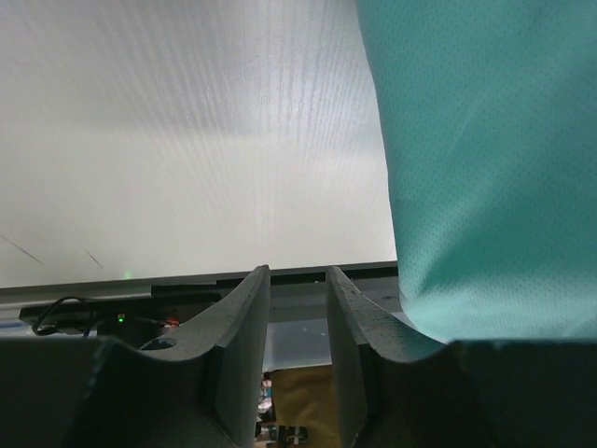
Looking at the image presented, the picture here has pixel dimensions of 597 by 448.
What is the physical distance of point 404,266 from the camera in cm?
12.6

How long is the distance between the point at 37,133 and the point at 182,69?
0.078 meters

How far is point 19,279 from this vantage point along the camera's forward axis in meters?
0.306

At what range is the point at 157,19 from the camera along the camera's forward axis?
0.405 feet

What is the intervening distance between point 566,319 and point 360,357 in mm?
84

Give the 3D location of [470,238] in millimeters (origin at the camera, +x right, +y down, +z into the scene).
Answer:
(55, 0, 112)

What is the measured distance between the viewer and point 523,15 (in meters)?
0.090

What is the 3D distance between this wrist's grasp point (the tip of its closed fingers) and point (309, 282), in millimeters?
223

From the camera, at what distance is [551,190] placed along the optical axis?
0.101 metres

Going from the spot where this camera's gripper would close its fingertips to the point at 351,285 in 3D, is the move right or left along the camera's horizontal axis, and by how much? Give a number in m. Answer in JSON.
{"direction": "right", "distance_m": 0.020}

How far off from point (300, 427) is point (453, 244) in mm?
1045

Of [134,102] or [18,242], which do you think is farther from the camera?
[18,242]

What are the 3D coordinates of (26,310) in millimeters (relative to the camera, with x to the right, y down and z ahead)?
(-266, 72, 362)

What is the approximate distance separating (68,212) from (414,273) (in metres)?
0.209

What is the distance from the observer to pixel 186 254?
0.957ft

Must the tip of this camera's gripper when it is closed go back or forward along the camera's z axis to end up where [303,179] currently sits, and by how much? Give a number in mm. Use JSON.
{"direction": "forward", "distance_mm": 68}

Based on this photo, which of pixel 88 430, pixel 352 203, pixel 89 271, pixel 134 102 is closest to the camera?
pixel 88 430

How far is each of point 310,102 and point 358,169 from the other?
0.202 ft

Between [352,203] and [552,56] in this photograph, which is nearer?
[552,56]

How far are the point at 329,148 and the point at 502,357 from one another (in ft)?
0.567

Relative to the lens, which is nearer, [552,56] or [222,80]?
[552,56]

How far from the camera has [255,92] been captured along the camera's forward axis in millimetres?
156

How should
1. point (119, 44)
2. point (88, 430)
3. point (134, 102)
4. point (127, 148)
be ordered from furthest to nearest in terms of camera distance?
1. point (127, 148)
2. point (134, 102)
3. point (119, 44)
4. point (88, 430)

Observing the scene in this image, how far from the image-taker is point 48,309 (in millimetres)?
364

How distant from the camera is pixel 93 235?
25.3 cm

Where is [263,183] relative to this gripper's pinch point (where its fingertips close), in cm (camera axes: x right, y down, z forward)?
(-1.7, -4.9, 6.7)

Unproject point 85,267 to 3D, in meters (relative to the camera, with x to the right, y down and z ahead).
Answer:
(-0.170, 0.024, 0.296)
